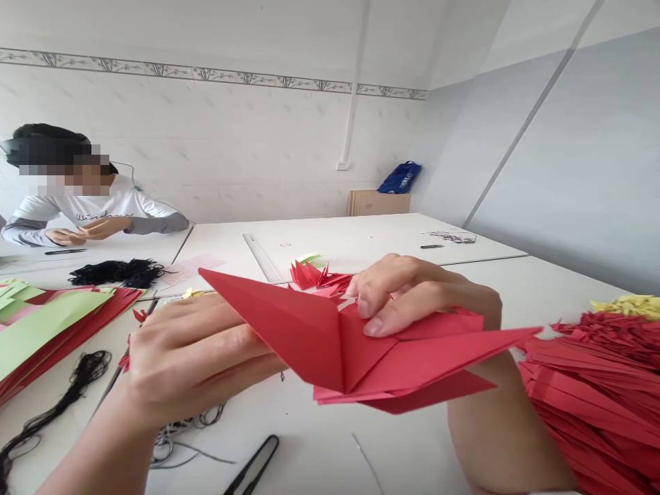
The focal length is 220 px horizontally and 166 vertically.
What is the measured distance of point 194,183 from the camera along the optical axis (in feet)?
5.685

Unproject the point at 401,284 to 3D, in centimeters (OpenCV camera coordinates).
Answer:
(4.0, 2.8, 12.9)

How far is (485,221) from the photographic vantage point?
1.624 metres

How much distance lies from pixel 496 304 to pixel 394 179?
232.8cm

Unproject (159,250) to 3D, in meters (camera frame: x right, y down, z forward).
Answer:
(-0.606, 0.012, 0.706)

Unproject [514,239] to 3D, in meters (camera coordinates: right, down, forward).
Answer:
(1.143, -0.067, 1.516)

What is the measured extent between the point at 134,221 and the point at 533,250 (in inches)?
80.09

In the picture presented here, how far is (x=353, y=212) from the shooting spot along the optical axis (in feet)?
7.564

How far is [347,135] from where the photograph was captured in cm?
182.9

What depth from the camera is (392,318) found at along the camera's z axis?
11.5cm

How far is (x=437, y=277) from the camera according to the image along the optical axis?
0.451 feet

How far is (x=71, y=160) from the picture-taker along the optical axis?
60.1 cm

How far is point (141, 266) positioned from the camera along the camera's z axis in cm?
54.5

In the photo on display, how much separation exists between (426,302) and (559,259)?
1692 mm

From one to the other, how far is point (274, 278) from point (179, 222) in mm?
610

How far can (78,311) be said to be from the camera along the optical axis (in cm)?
36.1

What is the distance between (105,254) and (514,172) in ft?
6.646
